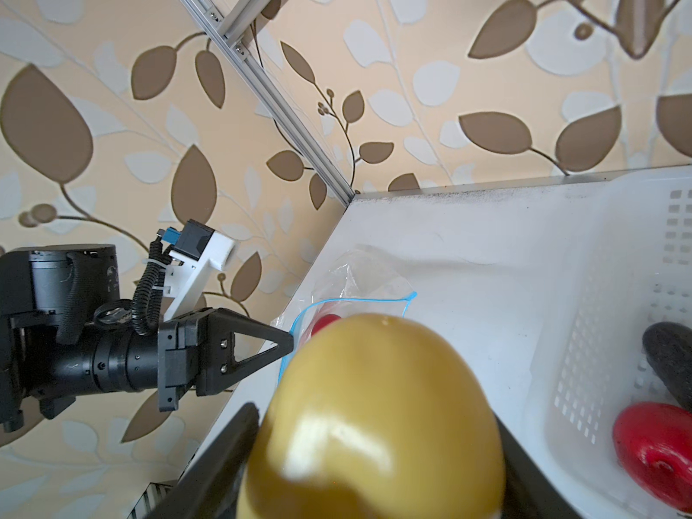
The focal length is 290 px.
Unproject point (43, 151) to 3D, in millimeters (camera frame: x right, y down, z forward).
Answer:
(-455, -153, 463)

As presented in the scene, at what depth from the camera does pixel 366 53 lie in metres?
0.465

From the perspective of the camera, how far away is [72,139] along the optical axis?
1.576 feet

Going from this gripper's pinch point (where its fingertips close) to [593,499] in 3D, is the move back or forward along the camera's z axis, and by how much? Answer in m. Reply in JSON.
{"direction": "forward", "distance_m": 0.070}

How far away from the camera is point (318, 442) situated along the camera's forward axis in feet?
0.221

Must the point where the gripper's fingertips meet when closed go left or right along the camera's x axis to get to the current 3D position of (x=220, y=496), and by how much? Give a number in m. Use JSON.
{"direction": "left", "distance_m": 0.033}

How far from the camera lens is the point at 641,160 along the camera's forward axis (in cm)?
36.7

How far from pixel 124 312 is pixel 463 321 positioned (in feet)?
1.241

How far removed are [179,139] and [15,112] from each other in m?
0.204

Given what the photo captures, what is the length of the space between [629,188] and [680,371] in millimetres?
148

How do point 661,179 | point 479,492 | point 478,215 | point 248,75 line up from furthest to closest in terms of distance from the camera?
point 248,75 → point 478,215 → point 661,179 → point 479,492

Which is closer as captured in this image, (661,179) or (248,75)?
(661,179)

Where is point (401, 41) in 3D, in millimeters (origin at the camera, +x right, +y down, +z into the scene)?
(83, -301, 419)

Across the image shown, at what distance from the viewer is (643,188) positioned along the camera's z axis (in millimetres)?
247

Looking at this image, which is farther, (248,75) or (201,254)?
(248,75)

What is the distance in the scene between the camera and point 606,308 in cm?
25.7

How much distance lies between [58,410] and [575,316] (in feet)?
1.423

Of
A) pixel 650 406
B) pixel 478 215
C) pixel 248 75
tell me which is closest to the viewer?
pixel 650 406

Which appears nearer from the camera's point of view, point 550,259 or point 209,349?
point 209,349

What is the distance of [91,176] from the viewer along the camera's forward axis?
0.499 metres

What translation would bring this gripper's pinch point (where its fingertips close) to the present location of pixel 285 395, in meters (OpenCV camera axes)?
(-0.019, -0.015, -0.018)

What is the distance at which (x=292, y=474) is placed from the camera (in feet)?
0.222

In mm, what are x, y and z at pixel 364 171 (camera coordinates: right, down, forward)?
(49, -204, 714)

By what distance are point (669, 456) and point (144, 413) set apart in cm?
73.2

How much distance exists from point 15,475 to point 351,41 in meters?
0.816

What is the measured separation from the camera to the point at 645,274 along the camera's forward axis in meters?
0.282

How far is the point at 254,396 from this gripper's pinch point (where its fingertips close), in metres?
0.534
